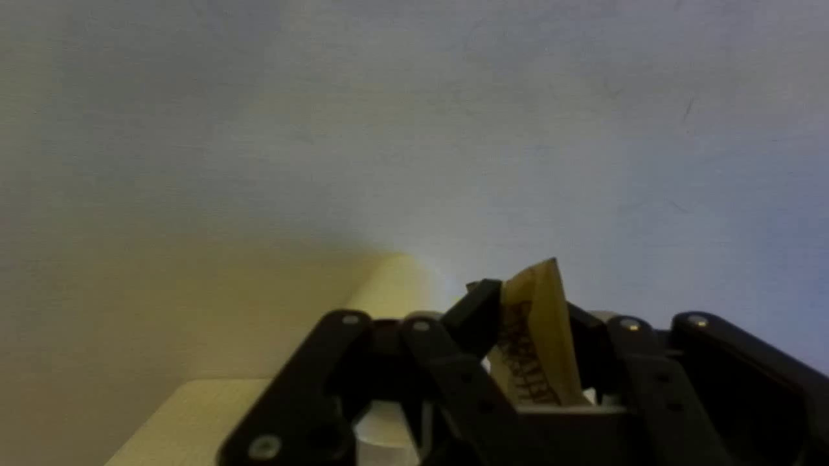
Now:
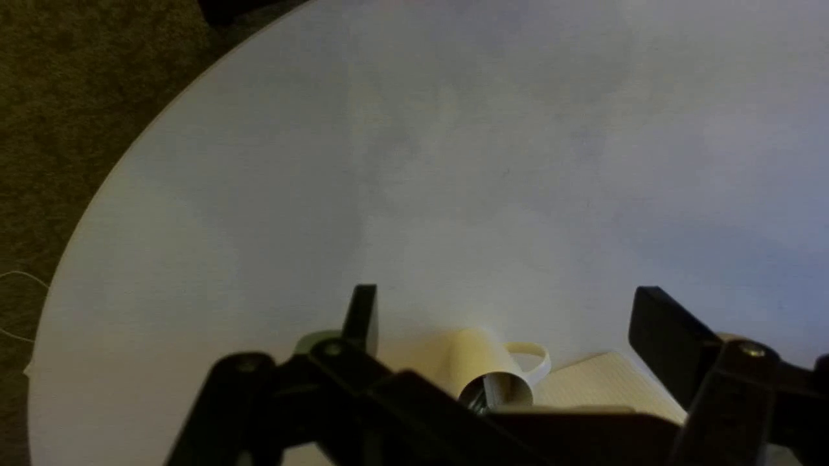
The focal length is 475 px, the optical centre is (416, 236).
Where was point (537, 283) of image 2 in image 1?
[535, 220]
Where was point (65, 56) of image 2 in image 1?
out of view
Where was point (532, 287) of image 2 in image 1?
[524, 225]
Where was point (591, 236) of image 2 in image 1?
[657, 171]
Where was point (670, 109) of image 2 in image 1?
out of view
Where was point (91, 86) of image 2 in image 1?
out of view
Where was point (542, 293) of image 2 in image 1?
[537, 241]
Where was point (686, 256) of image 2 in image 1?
[797, 268]
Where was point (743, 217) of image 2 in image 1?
out of view
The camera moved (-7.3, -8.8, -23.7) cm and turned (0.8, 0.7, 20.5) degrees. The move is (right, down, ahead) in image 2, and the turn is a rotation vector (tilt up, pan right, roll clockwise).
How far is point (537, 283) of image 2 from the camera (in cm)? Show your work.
In image 1: (535, 220)
Lens distortion: small
Without the rotation = (535, 220) rotated by (-0.8, -0.7, -20.5) degrees = (517, 187)
Parallax in y = 187 − 283 = -96 px
Pixels from centre = 187 − 236 = -49 px
Depth = (focal length × move down − pixels from centre × move ahead) / parallax = (475 × (-8.8) − (-49) × (-23.7)) / (-96) = (-4180 − 1161.3) / (-96) = -5341.3 / (-96) = 55.6 cm
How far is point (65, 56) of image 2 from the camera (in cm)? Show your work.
In image 1: out of view, so can't triangulate
Estimated depth ≈ 111.6 cm
